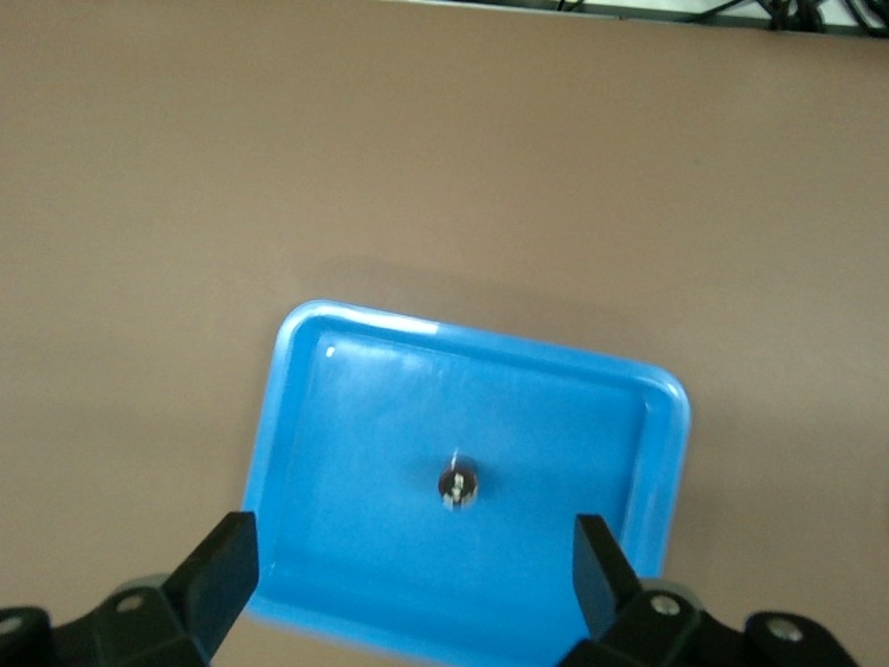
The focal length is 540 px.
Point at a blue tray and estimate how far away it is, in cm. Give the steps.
Location: (570, 431)
Edge pixels: (254, 455), (667, 537)
Span in pixels = sqrt((667 - 254)^2 + (537 - 455)^2) = 421 px
Real span: about 33.7 cm
Distance from the camera = focal length * real span / span in pixels = 540 * 33.7 / 421 = 43.2 cm
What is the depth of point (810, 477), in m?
0.44
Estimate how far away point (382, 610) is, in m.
0.45
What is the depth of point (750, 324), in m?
0.44
